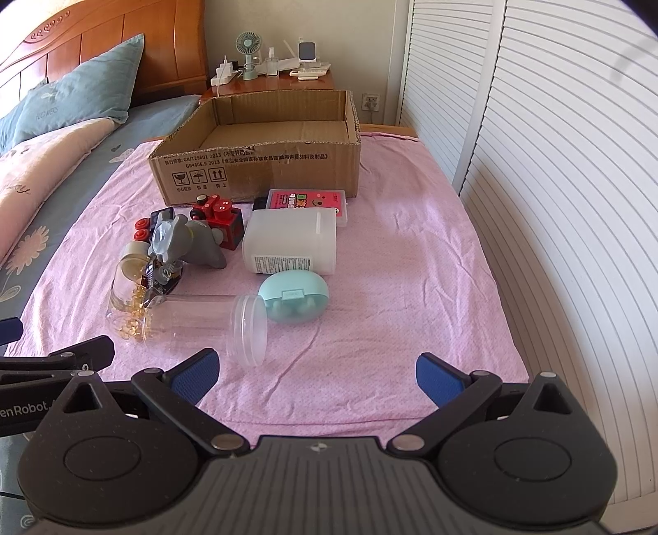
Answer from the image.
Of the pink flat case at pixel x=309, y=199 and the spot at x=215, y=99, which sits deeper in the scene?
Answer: spot at x=215, y=99
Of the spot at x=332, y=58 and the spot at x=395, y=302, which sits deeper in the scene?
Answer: spot at x=332, y=58
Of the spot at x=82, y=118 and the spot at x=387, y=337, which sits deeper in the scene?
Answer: spot at x=82, y=118
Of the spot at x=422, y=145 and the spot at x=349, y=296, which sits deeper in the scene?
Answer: spot at x=422, y=145
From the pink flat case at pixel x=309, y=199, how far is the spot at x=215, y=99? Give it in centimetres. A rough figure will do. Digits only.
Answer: 32
